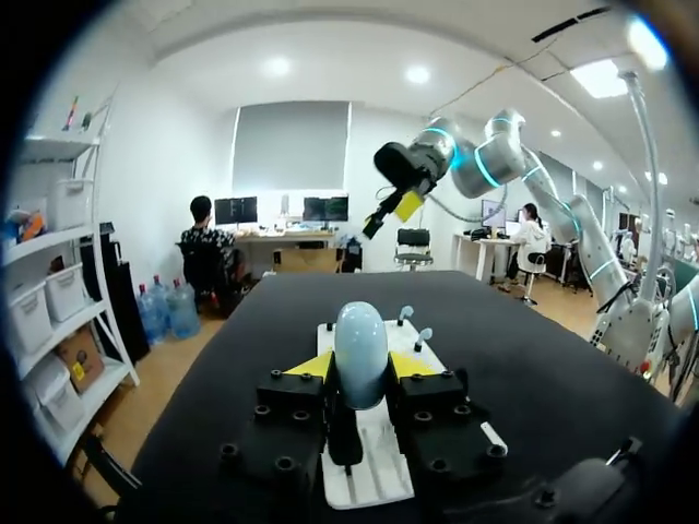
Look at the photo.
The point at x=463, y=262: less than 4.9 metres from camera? yep
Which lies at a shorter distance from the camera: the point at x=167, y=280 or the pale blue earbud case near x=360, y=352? pale blue earbud case near x=360, y=352
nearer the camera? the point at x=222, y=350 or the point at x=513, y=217 point at x=222, y=350
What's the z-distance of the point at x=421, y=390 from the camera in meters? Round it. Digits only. 0.07
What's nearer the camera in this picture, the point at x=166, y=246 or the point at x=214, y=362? point at x=214, y=362
